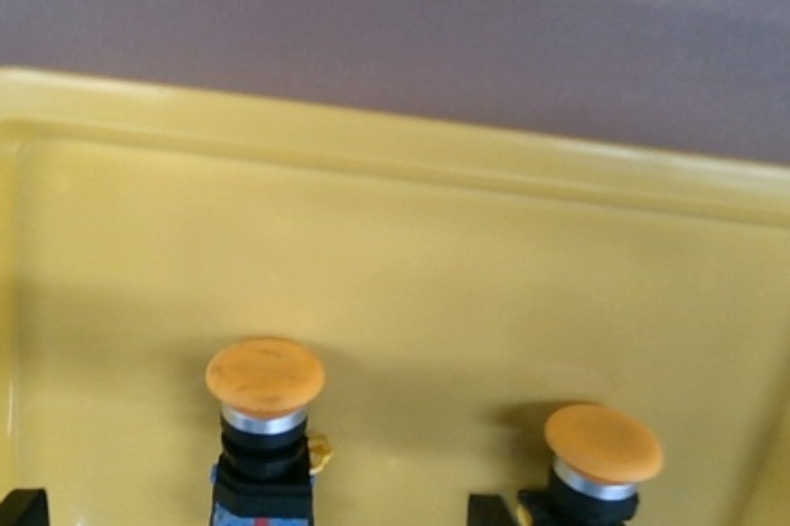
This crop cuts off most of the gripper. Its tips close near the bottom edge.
[request] In the wrist view, how should the gripper be shifted to sit in line with the yellow tray at (478, 277)?
A: right 7 centimetres and down 4 centimetres
B: left 7 centimetres and up 4 centimetres
C: right 7 centimetres and up 4 centimetres
D: left 7 centimetres and down 4 centimetres
[reply] C: right 7 centimetres and up 4 centimetres
[request] What planar move lines the claw up with the yellow-orange cap at (264, 377), no forward motion? Round it.
[reply] left 0 centimetres and up 1 centimetre
[request] How far is the yellow tray at (478, 277) in front of your fingers, counting only the gripper's forward direction?
A: 4 centimetres
B: 9 centimetres
[reply] B: 9 centimetres
[request] I need the approach-axis distance from the fingertips to the yellow-orange cap at (264, 377).
A: 2 centimetres
B: 4 centimetres
C: 13 centimetres
D: 7 centimetres
[reply] D: 7 centimetres
